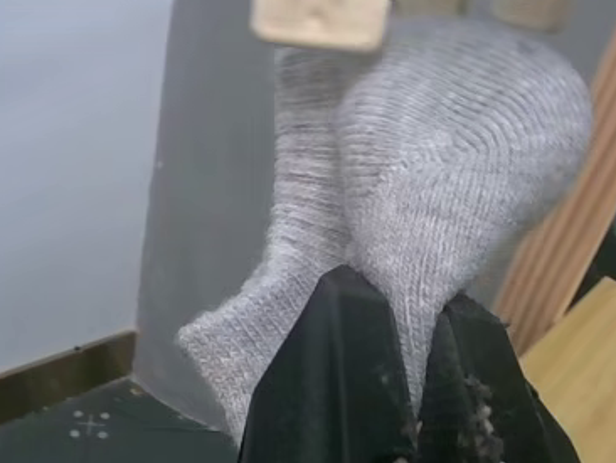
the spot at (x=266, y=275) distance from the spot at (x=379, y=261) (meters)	0.034
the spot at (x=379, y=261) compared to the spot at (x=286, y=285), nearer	spot at (x=379, y=261)
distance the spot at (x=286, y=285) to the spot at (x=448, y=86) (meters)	0.041
